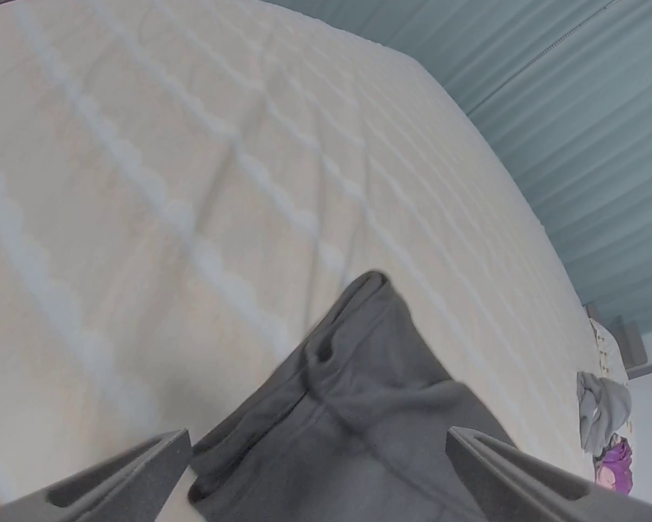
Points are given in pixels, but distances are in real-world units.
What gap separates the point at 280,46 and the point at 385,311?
0.376 metres

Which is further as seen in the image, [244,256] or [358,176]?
[358,176]

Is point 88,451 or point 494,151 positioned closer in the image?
point 88,451

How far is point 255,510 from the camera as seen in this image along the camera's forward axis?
0.315 feet

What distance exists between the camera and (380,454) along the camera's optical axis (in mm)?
144

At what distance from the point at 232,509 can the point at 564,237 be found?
6.001 feet

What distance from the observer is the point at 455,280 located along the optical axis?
1.004 ft

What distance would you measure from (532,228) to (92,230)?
1088mm

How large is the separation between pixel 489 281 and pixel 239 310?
36.0cm

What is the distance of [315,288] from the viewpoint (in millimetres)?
186

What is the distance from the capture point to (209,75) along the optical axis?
23.1 centimetres

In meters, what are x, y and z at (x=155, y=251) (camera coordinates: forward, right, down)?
(0.134, -0.088, -0.007)

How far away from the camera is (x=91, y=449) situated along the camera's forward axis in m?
0.078

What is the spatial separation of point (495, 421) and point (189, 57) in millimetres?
468

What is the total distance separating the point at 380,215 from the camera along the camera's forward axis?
0.890ft

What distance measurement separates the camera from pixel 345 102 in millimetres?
357

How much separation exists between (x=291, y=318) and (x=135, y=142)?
152 mm

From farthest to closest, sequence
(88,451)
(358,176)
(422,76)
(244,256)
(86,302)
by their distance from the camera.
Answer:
(422,76) > (358,176) > (244,256) > (86,302) > (88,451)

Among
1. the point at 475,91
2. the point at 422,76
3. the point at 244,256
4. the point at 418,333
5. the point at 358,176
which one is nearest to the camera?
the point at 244,256

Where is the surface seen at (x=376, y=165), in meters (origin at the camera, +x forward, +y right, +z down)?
(0.315, 0.057, -0.109)

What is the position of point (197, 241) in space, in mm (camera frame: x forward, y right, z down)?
(151, -72, -12)

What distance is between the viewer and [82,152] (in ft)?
0.430

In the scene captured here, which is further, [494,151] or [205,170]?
[494,151]
